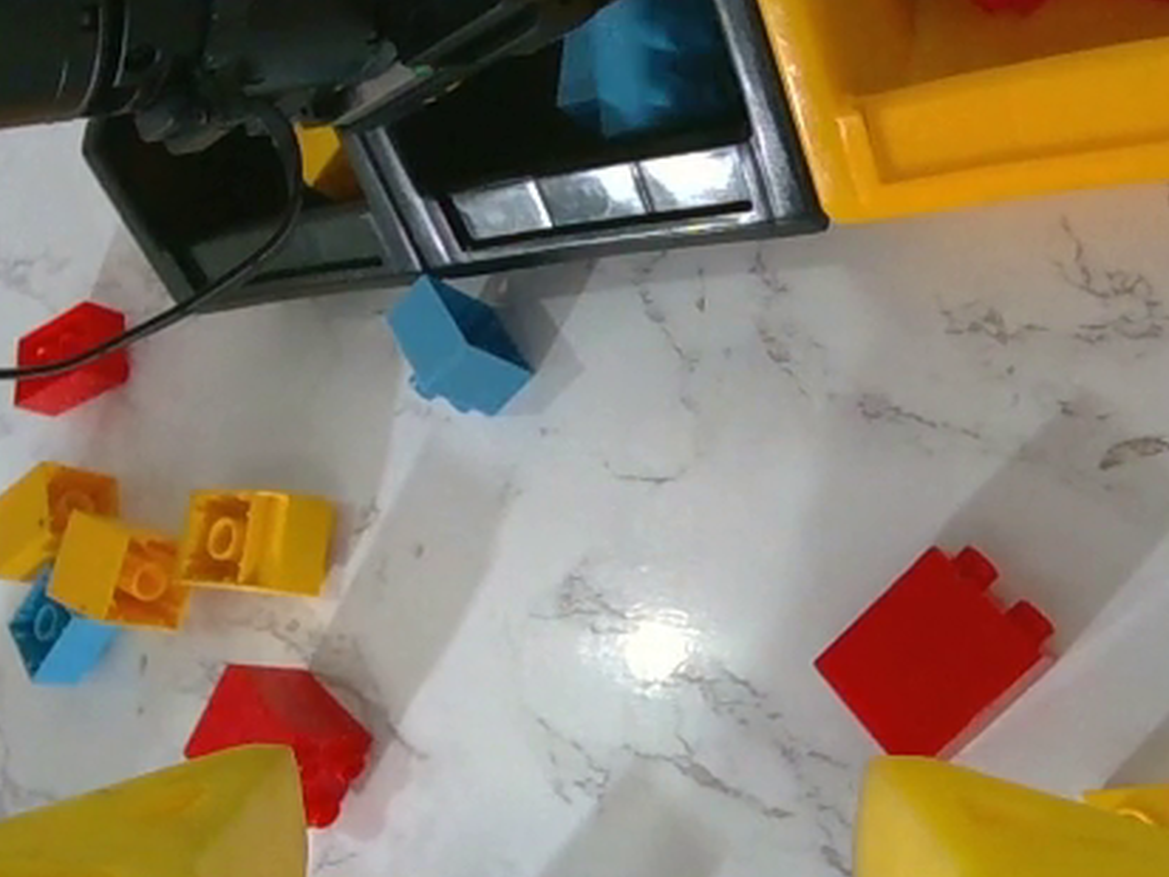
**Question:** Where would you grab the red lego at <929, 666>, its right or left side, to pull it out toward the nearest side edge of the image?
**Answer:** Right

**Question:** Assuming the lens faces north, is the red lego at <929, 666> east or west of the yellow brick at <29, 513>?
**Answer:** East

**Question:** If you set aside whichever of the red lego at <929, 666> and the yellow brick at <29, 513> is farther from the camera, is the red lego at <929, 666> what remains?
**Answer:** Yes

